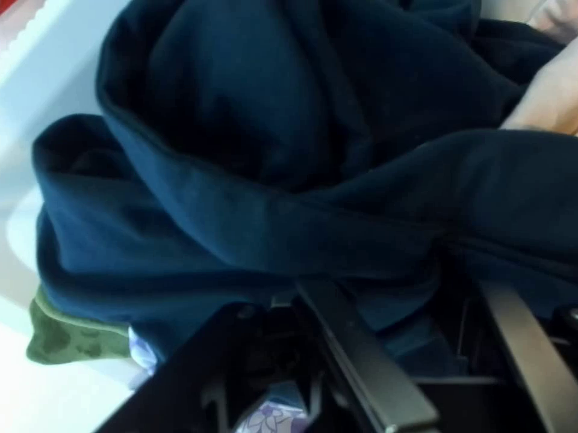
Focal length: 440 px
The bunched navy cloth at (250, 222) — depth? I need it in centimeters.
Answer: The depth is 11.6 cm.
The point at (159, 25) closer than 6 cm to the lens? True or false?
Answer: false
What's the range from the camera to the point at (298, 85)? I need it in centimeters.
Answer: Close to 12.0 cm.
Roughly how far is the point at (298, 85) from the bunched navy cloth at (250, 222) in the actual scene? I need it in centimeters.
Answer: They're about 4.0 cm apart.
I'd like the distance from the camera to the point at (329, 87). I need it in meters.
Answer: Looks like 0.126 m.
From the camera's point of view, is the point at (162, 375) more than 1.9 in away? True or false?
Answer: true
